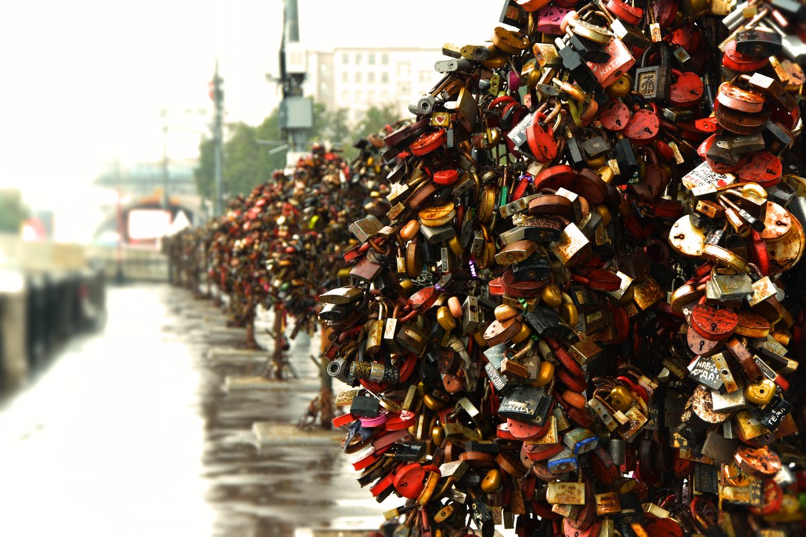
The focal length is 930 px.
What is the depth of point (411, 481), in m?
3.787
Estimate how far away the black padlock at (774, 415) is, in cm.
249.8
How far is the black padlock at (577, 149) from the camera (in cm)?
316.0
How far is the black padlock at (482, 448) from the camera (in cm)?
363.5
